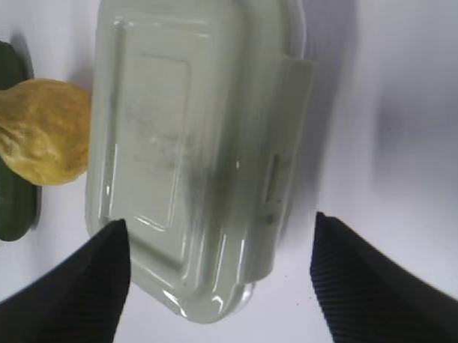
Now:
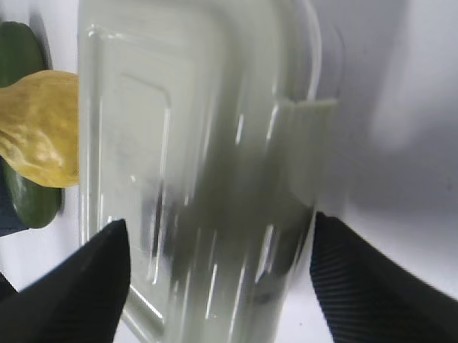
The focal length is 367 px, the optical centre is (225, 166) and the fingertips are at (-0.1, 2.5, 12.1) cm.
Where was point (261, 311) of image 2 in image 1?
[267, 231]
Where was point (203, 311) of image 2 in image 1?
[219, 239]
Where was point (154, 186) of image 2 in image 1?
[175, 141]
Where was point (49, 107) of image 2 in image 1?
[46, 107]
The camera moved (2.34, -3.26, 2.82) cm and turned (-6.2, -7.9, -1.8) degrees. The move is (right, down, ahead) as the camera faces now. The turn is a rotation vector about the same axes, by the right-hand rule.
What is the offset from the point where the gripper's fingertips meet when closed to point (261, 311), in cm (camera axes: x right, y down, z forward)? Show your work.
Match in image 1: (267, 231)
Lens distortion: small
Corrected for the turn = (267, 231) rotated by (6.2, 7.9, 1.8) degrees = (317, 194)
Disparity in y = 194 − 311 = -117 px
Pixels from centre = 194 − 166 = 28 px
Depth = (focal length × move down − pixels from centre × move ahead) ÷ disparity = (367 × (-3.26) − 28 × 2.82) ÷ (-117) = (-1196.42 − 78.96) ÷ (-117) = -1275.38 ÷ (-117) = 10.9 cm
Right of the camera = (x − centre x) × depth ÷ focal length = (261 − 225) × 10.9 ÷ 367 = 1.1 cm
Down from the camera = (y − centre y) × depth ÷ focal length = (311 − 166) × 10.9 ÷ 367 = 4.3 cm
Offset = (right, down, depth) − fingertips = (1.1, 4.3, 10.9) − (-0.1, 2.5, 12.1) = (1.2, 1.8, -1.2) cm
Would the fingertips close on that exact spot? maybe
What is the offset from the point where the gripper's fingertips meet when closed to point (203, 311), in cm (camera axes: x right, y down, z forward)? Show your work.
Match in image 1: (219, 239)
Lens distortion: small
Corrected for the turn = (219, 239) rotated by (6.2, 7.9, 1.8) degrees = (268, 199)
Disparity in y = 199 − 311 = -112 px
Pixels from centre = 199 − 166 = 33 px
Depth = (focal length × move down − pixels from centre × move ahead) ÷ disparity = (367 × (-3.26) − 33 × 2.82) ÷ (-112) = (-1196.42 − 93.06) ÷ (-112) = -1289.48 ÷ (-112) = 11.5 cm
Right of the camera = (x − centre x) × depth ÷ focal length = (203 − 225) × 11.5 ÷ 367 = -0.7 cm
Down from the camera = (y − centre y) × depth ÷ focal length = (311 − 166) × 11.5 ÷ 367 = 4.5 cm
Offset = (right, down, depth) − fingertips = (-0.7, 4.5, 11.5) − (-0.1, 2.5, 12.1) = (-0.6, 2.0, -0.6) cm
Would the fingertips close on that exact spot? maybe
